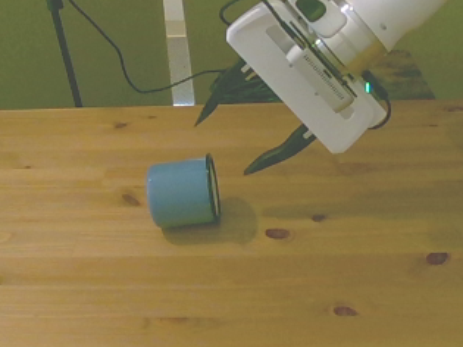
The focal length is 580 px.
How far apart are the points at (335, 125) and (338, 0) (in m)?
0.142
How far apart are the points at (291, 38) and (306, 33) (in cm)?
2.2
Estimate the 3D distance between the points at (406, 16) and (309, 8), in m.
0.103
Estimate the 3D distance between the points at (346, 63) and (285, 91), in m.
0.077
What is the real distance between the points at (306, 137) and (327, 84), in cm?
6.9
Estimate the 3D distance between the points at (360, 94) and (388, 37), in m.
0.074
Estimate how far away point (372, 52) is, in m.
0.629
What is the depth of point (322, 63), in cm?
64.1
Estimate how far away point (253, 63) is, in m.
0.657
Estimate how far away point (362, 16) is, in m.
0.613
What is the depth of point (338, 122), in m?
0.676
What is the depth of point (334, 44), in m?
0.623
